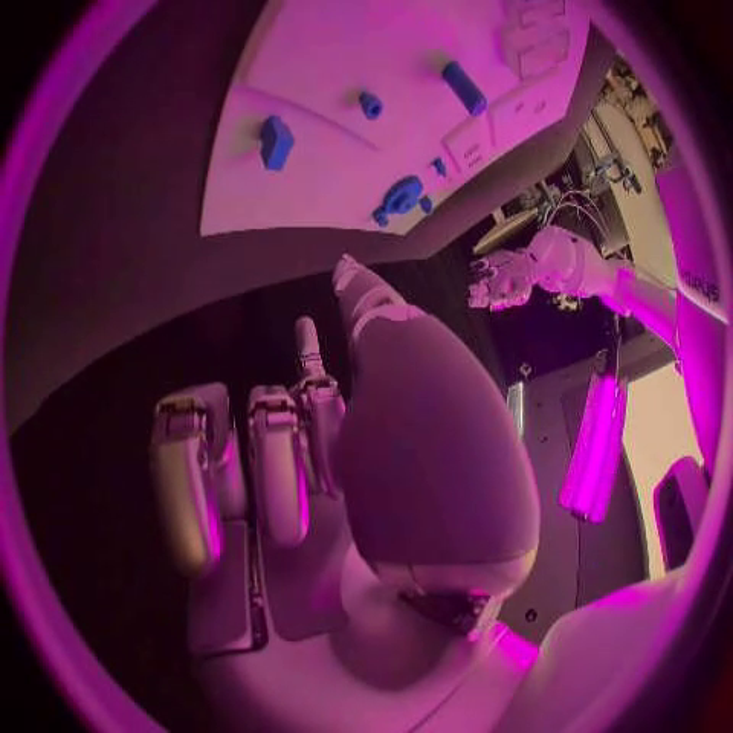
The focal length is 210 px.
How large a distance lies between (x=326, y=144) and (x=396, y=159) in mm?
96

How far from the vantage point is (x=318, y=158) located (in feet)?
0.451

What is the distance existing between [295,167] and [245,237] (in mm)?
82

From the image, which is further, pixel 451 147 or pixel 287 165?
pixel 451 147

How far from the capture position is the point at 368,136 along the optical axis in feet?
0.433

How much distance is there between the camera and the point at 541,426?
5.661ft

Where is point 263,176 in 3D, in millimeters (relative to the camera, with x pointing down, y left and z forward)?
(-121, 78, 125)

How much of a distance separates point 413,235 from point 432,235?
0.405ft

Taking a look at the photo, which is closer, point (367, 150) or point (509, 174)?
point (367, 150)

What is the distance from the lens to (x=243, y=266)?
219mm

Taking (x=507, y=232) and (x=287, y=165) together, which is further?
(x=507, y=232)

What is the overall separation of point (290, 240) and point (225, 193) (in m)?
0.123

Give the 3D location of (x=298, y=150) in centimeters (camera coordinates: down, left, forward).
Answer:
(-13.5, 4.9, 12.1)

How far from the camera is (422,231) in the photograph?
46.1 cm

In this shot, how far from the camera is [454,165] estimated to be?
23.3cm

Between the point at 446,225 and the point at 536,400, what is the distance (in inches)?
101.23

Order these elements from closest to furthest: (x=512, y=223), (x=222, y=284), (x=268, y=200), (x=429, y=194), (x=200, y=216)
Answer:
(x=200, y=216) → (x=268, y=200) → (x=222, y=284) → (x=429, y=194) → (x=512, y=223)

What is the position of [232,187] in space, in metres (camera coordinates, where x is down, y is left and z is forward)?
(-0.110, 0.099, 0.115)

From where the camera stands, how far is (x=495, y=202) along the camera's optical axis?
0.475 metres

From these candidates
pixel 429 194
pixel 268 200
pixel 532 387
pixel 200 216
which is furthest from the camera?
pixel 532 387

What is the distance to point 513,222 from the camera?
1145 millimetres

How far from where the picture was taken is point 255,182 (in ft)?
0.410

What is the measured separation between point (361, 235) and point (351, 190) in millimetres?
131
